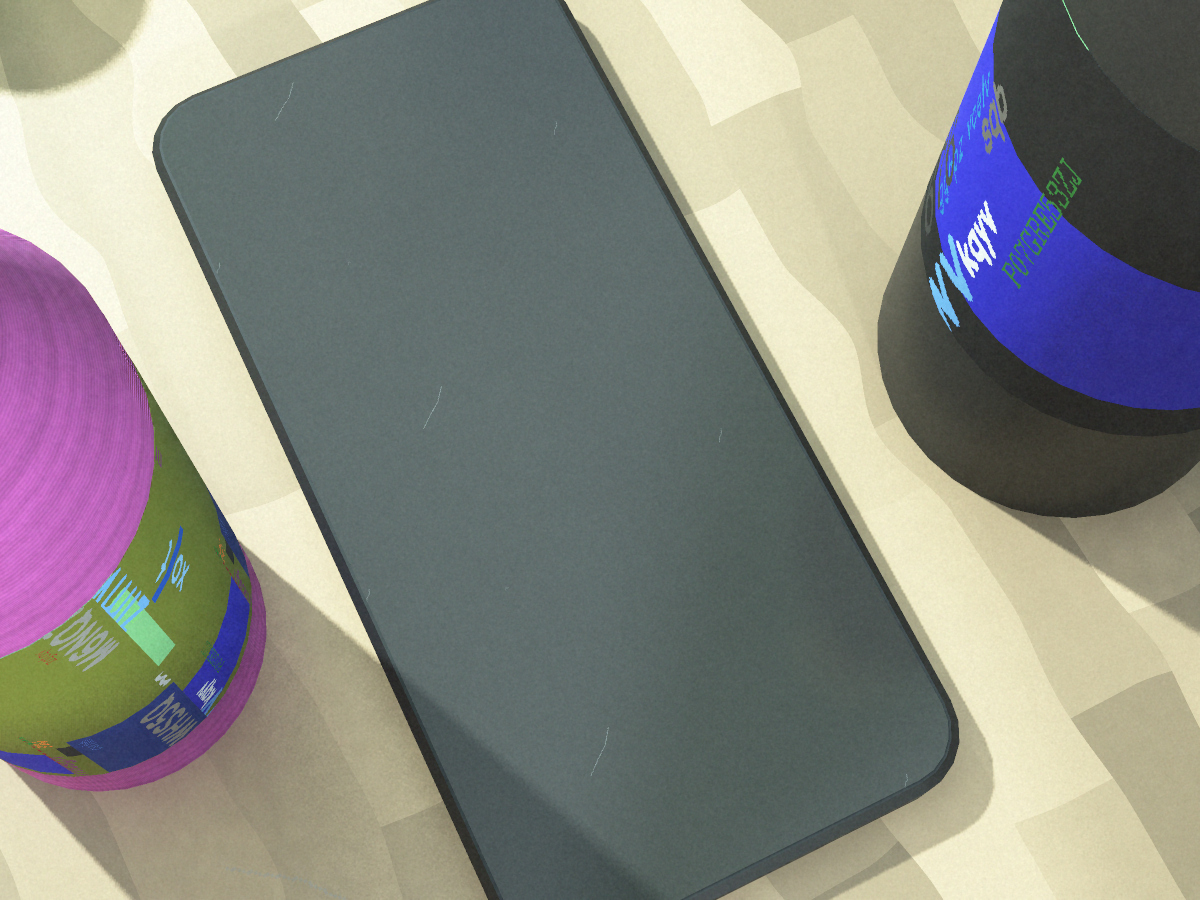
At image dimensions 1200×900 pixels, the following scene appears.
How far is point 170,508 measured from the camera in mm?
219

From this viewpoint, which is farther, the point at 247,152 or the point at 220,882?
the point at 247,152

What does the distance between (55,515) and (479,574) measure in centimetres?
10.5

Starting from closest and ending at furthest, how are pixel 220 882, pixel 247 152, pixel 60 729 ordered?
1. pixel 60 729
2. pixel 220 882
3. pixel 247 152

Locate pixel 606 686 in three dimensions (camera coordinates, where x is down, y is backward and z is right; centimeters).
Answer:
(3.6, -28.0, 0.1)

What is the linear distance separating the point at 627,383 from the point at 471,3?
0.076 meters

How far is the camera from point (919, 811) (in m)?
0.283

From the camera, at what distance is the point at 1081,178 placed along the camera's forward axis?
21.1 cm

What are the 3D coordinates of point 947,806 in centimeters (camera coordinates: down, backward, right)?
(5.5, -28.3, 5.4)

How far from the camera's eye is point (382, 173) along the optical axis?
30.8 centimetres

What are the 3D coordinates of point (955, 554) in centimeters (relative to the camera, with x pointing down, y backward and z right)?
(1.7, -29.7, 5.8)

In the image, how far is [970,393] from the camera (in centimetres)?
27.3

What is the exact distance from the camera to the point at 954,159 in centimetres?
24.8

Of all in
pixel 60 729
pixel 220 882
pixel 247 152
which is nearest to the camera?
pixel 60 729

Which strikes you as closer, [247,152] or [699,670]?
[699,670]

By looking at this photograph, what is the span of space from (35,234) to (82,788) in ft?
0.314

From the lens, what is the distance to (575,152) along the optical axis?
1.017 ft

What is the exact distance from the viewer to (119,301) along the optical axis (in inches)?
12.13

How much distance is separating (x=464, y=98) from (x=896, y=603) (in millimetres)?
112

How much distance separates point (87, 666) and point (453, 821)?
2.92 inches

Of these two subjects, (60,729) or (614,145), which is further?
(614,145)

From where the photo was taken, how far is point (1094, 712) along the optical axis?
0.947 ft

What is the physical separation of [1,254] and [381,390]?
111 millimetres
